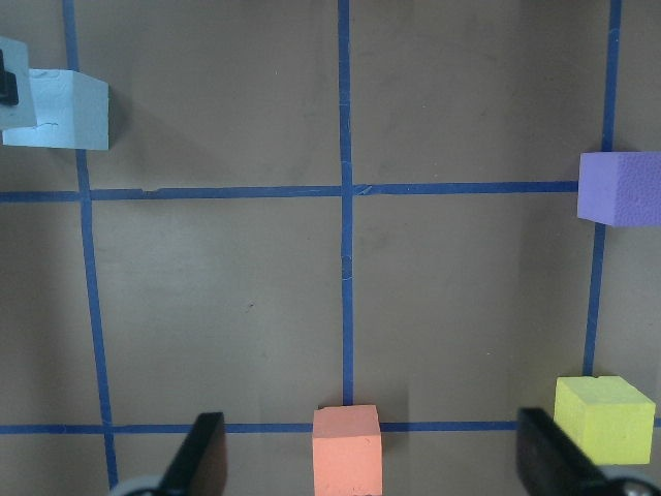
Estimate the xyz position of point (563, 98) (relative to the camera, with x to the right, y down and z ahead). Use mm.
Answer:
(207, -134, 429)

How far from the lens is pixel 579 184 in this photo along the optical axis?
1.444 ft

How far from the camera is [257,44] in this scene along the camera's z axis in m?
0.425

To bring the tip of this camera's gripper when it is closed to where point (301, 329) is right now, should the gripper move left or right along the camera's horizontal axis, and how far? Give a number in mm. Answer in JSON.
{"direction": "left", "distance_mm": 43}

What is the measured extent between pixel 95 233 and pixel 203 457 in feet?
1.284

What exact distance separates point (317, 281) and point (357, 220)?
7.0cm

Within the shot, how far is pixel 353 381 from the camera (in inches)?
18.82

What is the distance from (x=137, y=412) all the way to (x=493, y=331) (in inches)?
14.35

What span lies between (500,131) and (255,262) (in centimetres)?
25.6

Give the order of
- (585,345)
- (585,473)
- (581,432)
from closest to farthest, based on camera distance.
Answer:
(585,473) → (581,432) → (585,345)

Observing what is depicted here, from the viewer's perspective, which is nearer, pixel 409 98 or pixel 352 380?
pixel 409 98

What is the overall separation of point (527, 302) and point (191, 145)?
0.349 m

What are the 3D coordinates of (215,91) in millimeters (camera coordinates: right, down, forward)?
(-106, -141, 432)

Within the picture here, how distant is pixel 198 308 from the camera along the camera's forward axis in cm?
46.7

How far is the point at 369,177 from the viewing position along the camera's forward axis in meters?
0.443

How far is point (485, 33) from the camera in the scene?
1.380 feet

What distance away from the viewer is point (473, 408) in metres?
0.481

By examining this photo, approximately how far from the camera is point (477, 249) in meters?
0.454

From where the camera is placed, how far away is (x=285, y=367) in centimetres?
47.6

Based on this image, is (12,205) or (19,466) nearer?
(12,205)

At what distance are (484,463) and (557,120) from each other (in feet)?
1.128

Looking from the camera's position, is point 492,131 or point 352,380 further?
point 352,380

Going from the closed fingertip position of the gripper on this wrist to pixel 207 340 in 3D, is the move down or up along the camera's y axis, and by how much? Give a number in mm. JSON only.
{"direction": "down", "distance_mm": 33}

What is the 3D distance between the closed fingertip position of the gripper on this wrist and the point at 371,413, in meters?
0.319

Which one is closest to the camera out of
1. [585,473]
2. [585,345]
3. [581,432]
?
[585,473]

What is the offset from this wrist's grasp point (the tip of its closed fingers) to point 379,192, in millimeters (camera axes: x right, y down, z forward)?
(32, -109, 286)

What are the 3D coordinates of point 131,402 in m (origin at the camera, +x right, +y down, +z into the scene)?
(-0.203, 0.156, 0.485)
